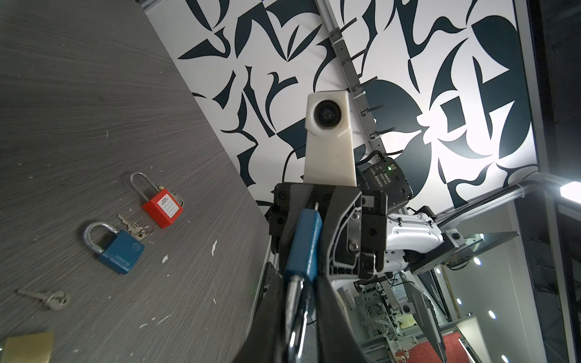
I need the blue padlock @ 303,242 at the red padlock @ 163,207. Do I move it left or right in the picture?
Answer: left
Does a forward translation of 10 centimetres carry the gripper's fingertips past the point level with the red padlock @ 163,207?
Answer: no
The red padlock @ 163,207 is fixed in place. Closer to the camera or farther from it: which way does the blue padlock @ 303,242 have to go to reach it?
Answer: farther
